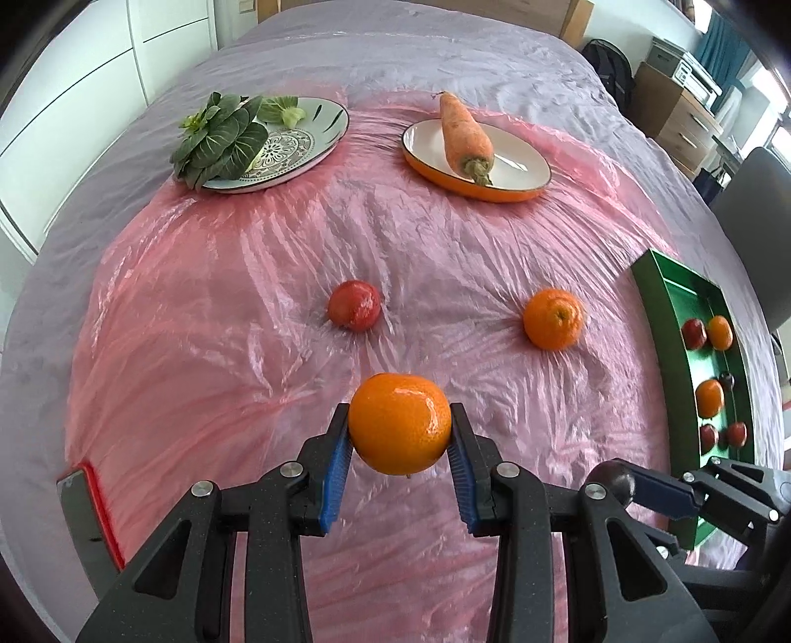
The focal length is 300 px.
<question>How wide is the small red fruit seen at column 355, row 304, so I know how far to open the claw?</question>
<answer>roughly 1.3 in</answer>
<question>Of the orange-rimmed dish and the green tray, which lies nearer to the camera?</question>
<answer>the green tray</answer>
<question>How far back from the lens is the carrot?</question>
<answer>roughly 9.5 in</answer>
